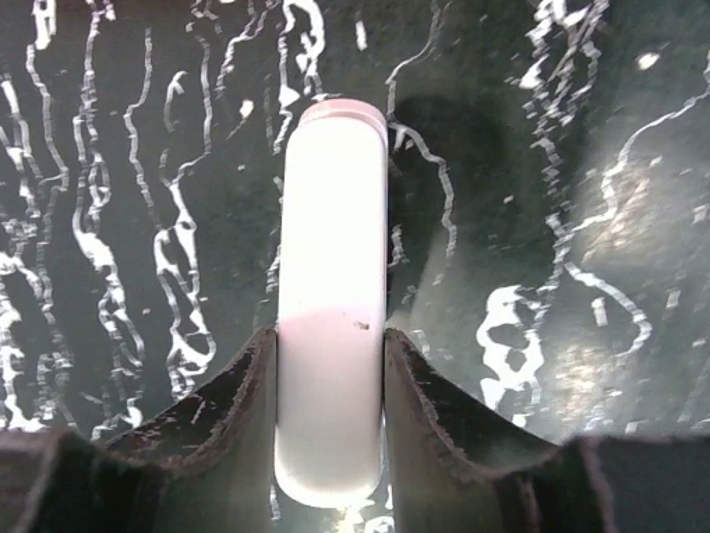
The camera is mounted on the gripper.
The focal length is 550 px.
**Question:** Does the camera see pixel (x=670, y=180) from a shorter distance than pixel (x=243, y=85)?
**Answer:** Yes

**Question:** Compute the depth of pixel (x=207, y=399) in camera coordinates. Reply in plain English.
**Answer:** I'd say 9.4 cm.

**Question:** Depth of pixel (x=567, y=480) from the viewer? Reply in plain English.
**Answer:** I'd estimate 3.6 cm.

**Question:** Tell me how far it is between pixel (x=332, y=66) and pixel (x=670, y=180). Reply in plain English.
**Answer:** About 13.3 cm, straight-line.

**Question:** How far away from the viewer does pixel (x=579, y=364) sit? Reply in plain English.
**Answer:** Somewhere near 21.6 cm.

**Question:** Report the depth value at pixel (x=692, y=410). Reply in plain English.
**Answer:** Pixel (x=692, y=410) sits about 20.5 cm away.

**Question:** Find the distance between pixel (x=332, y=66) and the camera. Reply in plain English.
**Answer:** Roughly 22.3 cm.

